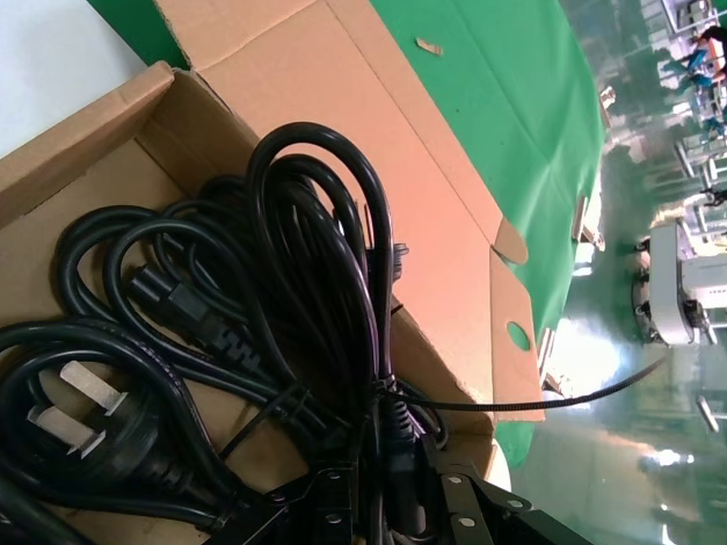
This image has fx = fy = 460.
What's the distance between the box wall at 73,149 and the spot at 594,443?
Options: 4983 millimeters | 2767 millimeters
2767 millimeters
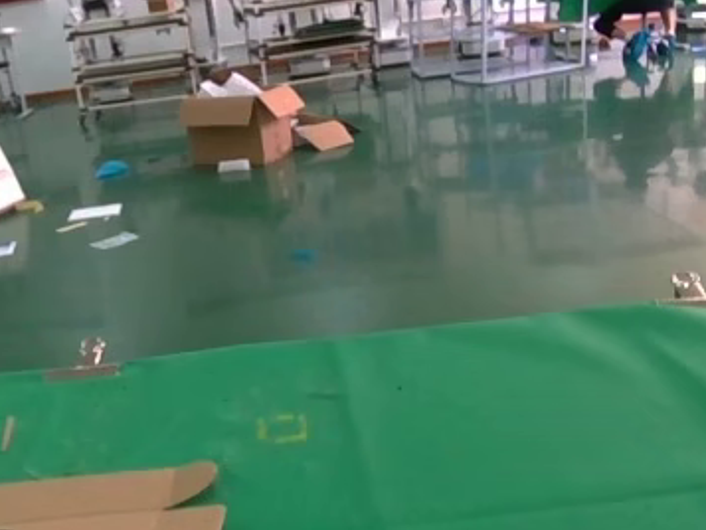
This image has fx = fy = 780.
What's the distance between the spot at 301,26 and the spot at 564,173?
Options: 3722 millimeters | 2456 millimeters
3722 millimeters
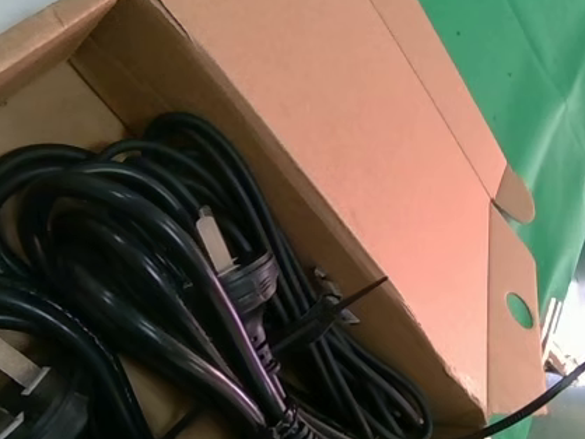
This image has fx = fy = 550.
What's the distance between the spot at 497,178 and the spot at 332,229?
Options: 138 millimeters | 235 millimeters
235 millimeters
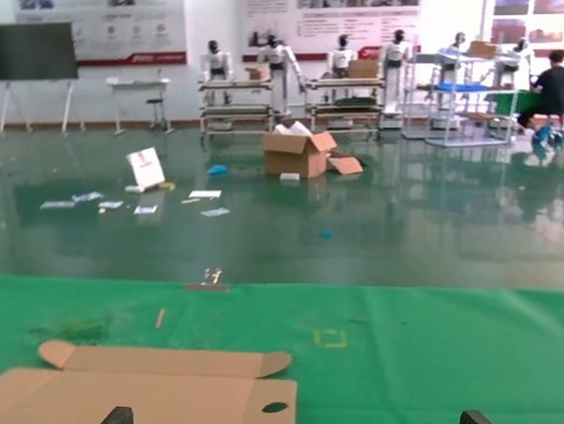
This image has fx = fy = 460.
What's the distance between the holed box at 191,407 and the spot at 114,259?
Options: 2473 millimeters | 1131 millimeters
2473 millimeters
